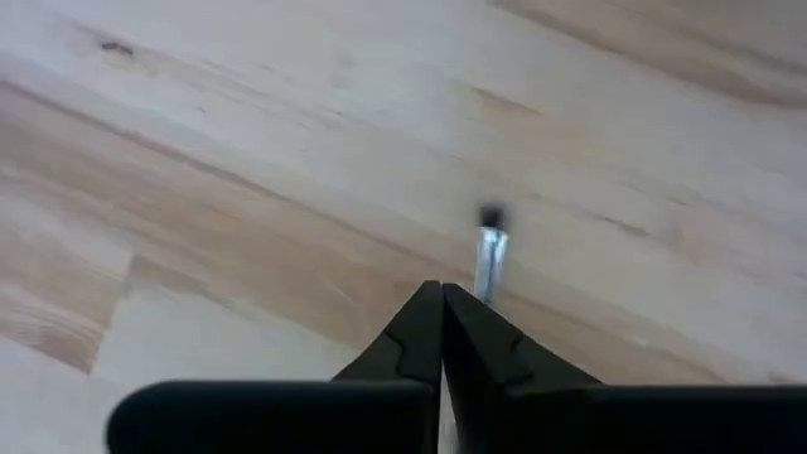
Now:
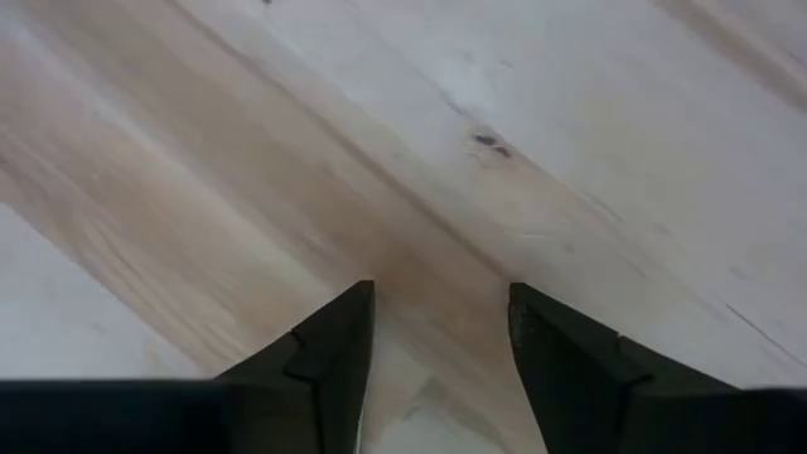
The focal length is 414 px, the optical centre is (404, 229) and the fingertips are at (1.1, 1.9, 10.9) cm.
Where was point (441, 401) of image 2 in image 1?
[150, 274]
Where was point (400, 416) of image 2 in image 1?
[121, 295]
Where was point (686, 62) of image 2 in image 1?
out of view
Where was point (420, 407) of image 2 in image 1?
[133, 283]
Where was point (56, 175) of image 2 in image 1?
out of view
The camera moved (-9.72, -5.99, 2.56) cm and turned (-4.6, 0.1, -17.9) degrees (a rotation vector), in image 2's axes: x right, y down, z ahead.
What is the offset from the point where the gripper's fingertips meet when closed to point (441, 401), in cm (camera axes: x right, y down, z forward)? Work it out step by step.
In image 1: (150, 274)
Lens distortion: small
Without the rotation = (150, 274) rotated by (4.6, -0.1, 17.9) degrees = (152, 161)
Shift in x = 152 - 441 = -289 px
Pixels from centre = 152 - 404 = -252 px
Depth = (focal length * move right - pixels from centre * move ahead) / shift = (414 * (-9.72) - (-252) * 2.56) / (-289) = (-4024.08 - (-645.12)) / (-289) = -3378.96 / (-289) = 11.7 cm
Right of the camera = (x - centre x) * depth / focal length = (441 - 404) * 11.7 / 414 = 1.0 cm
Down from the camera = (y - centre y) * depth / focal length = (401 - 229) * 11.7 / 414 = 4.9 cm
From the fingertips = (right, down, depth) - fingertips = (1.0, 4.9, 11.7) - (1.1, 1.9, 10.9) = (-0.1, 3.0, 0.8) cm
Would closing now pinch that exact spot? no
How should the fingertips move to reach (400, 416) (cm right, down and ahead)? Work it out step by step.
In image 1: (121, 295)
Lens distortion: small
Without the rotation = (121, 295) rotated by (4.6, -0.1, 17.9) degrees = (119, 172)
Shift in x = 119 - 400 = -281 px
Pixels from centre = 119 - 404 = -285 px
Depth = (focal length * move right - pixels from centre * move ahead) / shift = (414 * (-9.72) - (-285) * 2.56) / (-281) = (-4024.08 - (-729.6)) / (-281) = -3294.48 / (-281) = 11.7 cm
Right of the camera = (x - centre x) * depth / focal length = (400 - 404) * 11.7 / 414 = -0.1 cm
Down from the camera = (y - centre y) * depth / focal length = (416 - 229) * 11.7 / 414 = 5.3 cm
From the fingertips = (right, down, depth) - fingertips = (-0.1, 5.3, 11.7) - (1.1, 1.9, 10.9) = (-1.2, 3.4, 0.8) cm
Would closing now pinch that exact spot? no
